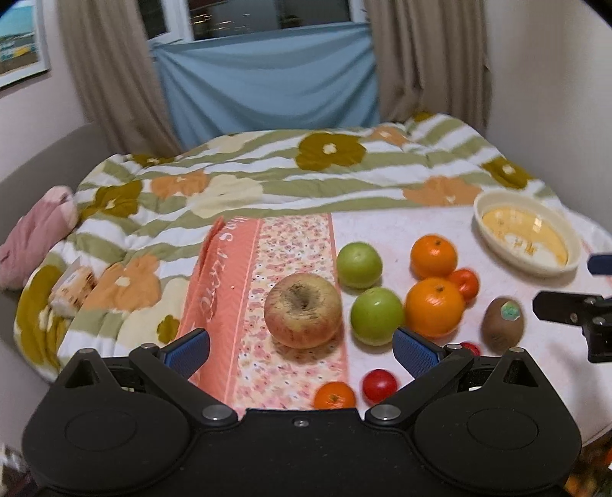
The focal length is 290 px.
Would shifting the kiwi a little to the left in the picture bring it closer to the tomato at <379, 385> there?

yes

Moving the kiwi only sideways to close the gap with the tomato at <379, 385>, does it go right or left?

left

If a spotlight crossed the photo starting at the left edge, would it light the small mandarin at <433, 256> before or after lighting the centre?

after

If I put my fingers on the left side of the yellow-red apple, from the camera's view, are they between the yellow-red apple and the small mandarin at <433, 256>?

no

